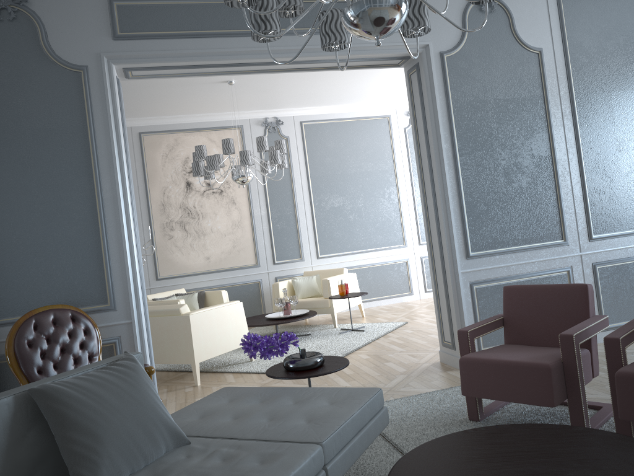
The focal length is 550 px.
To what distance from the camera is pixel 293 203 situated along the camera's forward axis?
7.22 metres

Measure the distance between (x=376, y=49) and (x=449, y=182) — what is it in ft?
3.36

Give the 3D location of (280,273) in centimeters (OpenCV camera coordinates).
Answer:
(-48, 59, 713)

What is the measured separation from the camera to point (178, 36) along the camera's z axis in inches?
132

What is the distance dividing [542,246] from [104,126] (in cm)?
302

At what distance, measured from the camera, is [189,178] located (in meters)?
6.90

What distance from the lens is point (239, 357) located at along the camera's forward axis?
508 cm

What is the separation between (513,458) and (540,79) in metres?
3.05

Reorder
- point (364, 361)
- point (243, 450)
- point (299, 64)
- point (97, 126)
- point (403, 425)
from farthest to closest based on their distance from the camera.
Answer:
1. point (364, 361)
2. point (299, 64)
3. point (97, 126)
4. point (403, 425)
5. point (243, 450)

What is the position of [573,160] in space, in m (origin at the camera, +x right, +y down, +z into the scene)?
(1.88, -0.50, 4.02)

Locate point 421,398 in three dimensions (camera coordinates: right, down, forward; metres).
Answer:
(0.61, 0.99, 3.19)

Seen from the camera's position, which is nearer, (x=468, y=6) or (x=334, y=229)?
(x=468, y=6)

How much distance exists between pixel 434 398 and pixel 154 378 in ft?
5.48

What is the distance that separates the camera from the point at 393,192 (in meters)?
7.57

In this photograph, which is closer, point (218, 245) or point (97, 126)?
point (97, 126)

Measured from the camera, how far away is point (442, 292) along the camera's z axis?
12.7 ft

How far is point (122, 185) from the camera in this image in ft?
10.7

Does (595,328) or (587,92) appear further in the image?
(587,92)

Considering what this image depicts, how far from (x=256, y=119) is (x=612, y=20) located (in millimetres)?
4264

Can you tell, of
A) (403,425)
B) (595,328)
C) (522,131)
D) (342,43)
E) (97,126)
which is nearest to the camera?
(342,43)

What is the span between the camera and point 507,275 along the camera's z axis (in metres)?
3.84

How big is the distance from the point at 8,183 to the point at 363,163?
502 cm

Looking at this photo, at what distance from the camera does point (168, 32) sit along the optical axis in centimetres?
335
